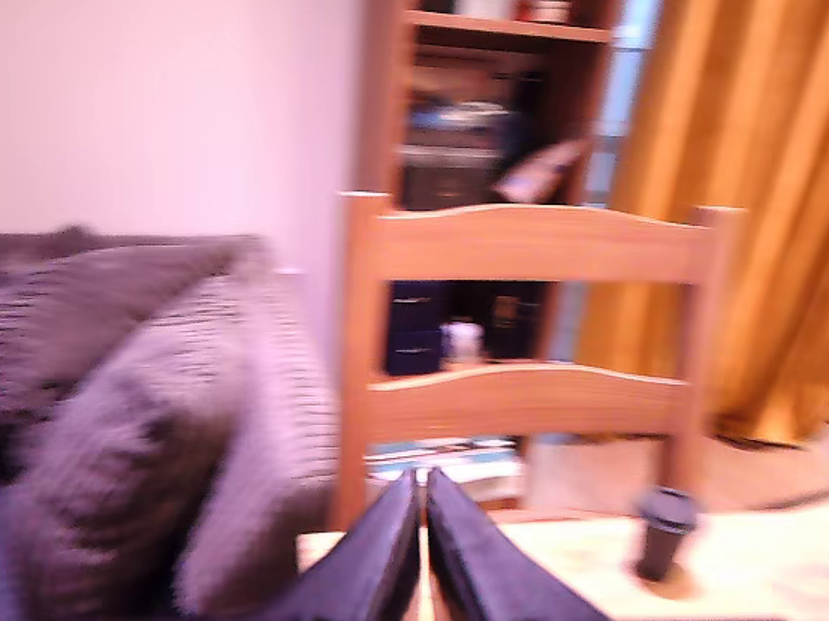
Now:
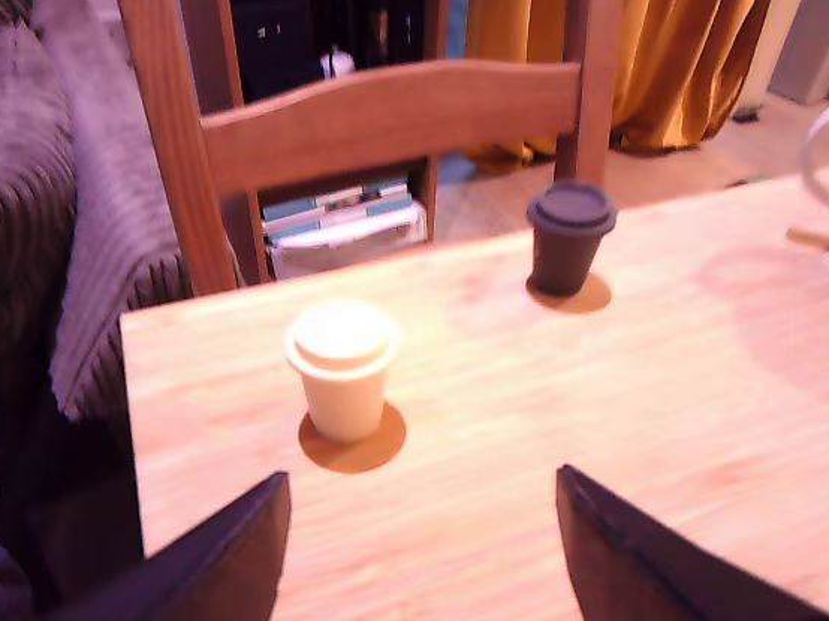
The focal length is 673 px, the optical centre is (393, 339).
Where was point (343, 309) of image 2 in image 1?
hidden
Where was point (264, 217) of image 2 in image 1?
[374, 451]
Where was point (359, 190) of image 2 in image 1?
[465, 440]
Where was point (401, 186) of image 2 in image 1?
[506, 442]
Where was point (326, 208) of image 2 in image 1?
[430, 451]
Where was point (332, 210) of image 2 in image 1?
[435, 453]
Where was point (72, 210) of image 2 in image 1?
[231, 429]
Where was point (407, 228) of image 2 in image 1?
[505, 481]
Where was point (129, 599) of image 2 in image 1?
on the gripper
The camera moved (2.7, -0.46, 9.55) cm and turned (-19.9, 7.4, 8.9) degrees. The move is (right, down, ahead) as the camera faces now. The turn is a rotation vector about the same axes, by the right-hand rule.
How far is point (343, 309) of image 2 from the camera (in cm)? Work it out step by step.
In image 1: hidden, so can't triangulate
Depth ≈ 22.3 cm
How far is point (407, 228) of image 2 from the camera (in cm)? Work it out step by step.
In image 1: (505, 481)
Lens distortion: small
Corrected for the turn = (505, 481) rotated by (19.9, -7.4, -8.9) degrees = (418, 233)
Parallax in x = 418 - 407 = 11 px
Pixels from centre = 418 - 393 = 25 px
Depth = (focal length * move right - pixels from centre * move ahead) / parallax = (673 * 2.7 - 25 * 9.55) / 11 = (1817.1 - 238.75) / 11 = 1578.35 / 11 = 143.5 cm
